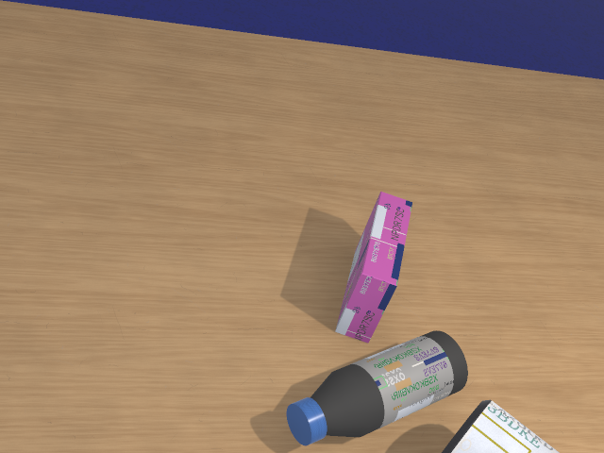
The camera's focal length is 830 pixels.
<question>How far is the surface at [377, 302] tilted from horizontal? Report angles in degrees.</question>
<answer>90°</answer>
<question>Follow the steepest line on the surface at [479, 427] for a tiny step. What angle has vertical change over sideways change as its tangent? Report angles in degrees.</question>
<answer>13°</answer>
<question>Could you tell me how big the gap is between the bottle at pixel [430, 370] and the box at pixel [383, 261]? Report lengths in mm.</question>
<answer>25mm</answer>
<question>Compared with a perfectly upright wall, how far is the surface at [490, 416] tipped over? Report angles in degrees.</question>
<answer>83°</answer>
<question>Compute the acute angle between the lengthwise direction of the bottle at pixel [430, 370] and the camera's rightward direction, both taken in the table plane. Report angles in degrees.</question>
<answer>33°</answer>
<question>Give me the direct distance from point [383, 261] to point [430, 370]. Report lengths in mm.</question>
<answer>89mm</answer>
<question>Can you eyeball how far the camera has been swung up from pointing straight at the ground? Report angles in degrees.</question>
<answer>47°</answer>
